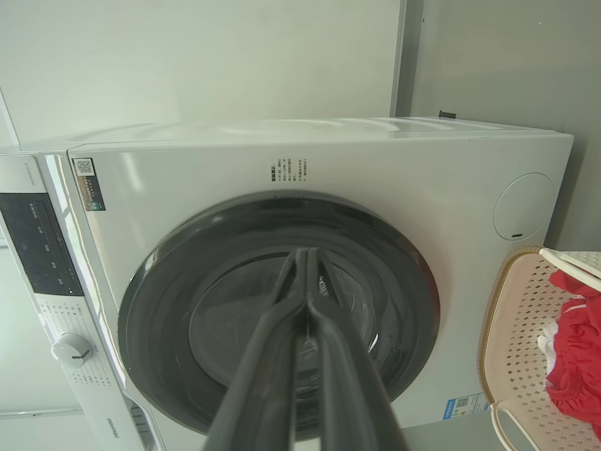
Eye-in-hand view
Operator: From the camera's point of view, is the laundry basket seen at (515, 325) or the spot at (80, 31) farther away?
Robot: the spot at (80, 31)
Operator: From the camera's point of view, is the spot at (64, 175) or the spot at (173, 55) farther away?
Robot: the spot at (173, 55)
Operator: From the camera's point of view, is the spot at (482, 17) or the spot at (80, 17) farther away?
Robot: the spot at (80, 17)
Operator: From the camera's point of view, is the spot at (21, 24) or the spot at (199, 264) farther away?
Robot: the spot at (21, 24)
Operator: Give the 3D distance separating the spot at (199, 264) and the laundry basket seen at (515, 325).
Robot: about 19.9 inches
